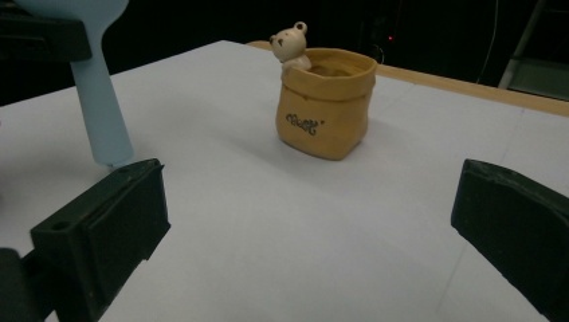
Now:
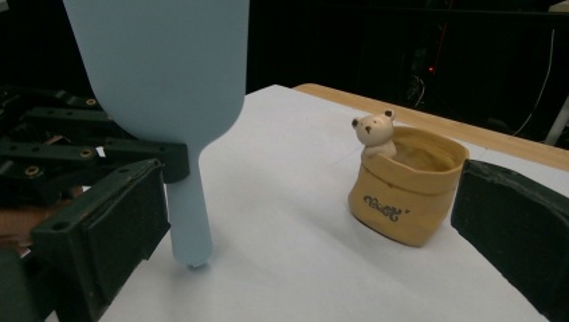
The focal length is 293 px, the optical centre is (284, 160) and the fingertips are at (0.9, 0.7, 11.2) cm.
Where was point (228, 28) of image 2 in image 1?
out of view
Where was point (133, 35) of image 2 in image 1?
out of view
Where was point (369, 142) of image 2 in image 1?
[284, 57]
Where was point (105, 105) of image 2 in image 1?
out of view
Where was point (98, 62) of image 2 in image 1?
out of view
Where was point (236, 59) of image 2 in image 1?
out of view
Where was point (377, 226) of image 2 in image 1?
[300, 144]
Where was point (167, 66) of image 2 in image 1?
out of view
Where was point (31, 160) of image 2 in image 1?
out of view
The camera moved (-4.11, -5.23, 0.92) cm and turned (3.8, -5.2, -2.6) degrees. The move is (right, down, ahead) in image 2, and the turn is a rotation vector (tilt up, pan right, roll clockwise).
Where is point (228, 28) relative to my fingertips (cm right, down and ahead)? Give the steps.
Same point in image 1: out of view, so can't triangulate
Estimated depth ≈ 12.8 cm
Right of the camera = (x - centre x) · depth / focal length = (228 - 284) · 12.8 / 293 = -2.4 cm
Down from the camera = (y - centre y) · depth / focal length = (28 - 160) · 12.8 / 293 = -5.8 cm
From the fingertips = (right, down, depth) - fingertips = (-2.4, -5.8, 12.8) - (0.9, 0.7, 11.2) = (-3.3, -6.5, 1.6) cm
Between the fingers? no
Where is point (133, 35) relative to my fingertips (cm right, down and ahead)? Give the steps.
Same point in image 1: out of view, so can't triangulate
Estimated depth ≈ 11.9 cm
Right of the camera = (x - centre x) · depth / focal length = (133 - 284) · 11.9 / 293 = -6.1 cm
Down from the camera = (y - centre y) · depth / focal length = (35 - 160) · 11.9 / 293 = -5.1 cm
From the fingertips = (right, down, depth) - fingertips = (-6.1, -5.1, 11.9) - (0.9, 0.7, 11.2) = (-7.0, -5.8, 0.7) cm
Between the fingers? no
